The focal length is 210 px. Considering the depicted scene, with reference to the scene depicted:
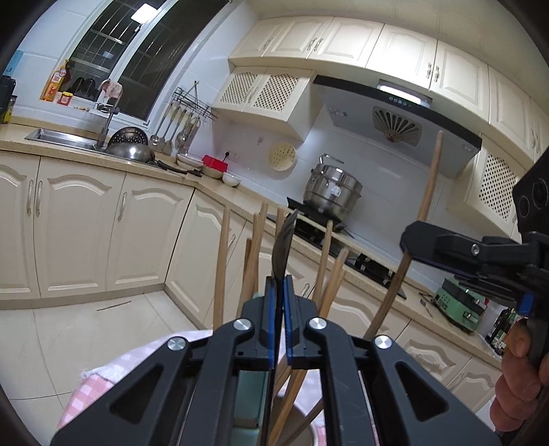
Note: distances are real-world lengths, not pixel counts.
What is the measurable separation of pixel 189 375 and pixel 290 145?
61.15 inches

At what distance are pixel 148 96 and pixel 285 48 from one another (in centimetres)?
102.6

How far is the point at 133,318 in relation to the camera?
35.68 inches

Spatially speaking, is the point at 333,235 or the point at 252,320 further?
the point at 333,235

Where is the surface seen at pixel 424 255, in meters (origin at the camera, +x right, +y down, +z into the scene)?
(0.073, 0.013, 0.085)

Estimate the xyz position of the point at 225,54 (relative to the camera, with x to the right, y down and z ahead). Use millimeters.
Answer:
(-421, -1436, 1252)

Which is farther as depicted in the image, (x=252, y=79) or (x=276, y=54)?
(x=252, y=79)

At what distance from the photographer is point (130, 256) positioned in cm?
93.6

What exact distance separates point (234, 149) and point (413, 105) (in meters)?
1.44

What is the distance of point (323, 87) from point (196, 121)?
1043mm

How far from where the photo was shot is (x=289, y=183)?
4.907 ft

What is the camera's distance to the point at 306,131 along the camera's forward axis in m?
1.40

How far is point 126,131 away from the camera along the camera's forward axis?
869 mm

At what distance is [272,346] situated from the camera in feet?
0.24

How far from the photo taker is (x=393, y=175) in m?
1.18

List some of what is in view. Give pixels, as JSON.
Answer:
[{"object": "metal fork", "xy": [284, 240]}, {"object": "long wooden chopstick", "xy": [429, 185]}]

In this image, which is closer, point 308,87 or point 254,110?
point 308,87

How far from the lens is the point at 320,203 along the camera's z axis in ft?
3.36
